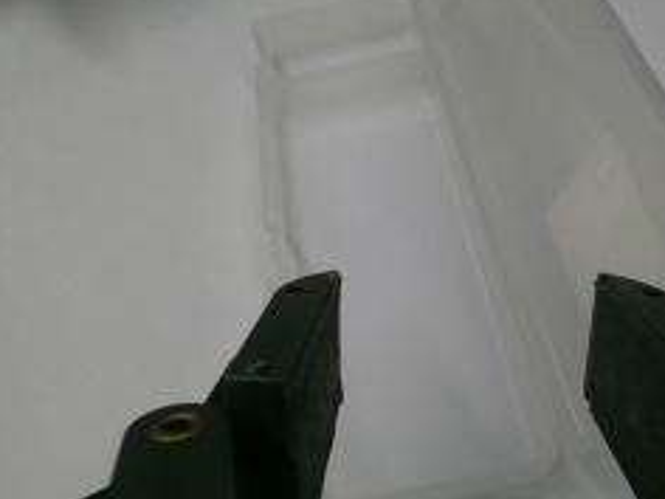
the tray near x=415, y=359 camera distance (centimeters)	19
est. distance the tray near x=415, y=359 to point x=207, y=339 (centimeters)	7
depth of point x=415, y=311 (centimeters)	20
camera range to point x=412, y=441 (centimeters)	18
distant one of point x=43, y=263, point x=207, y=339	point x=43, y=263
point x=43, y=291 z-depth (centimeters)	24
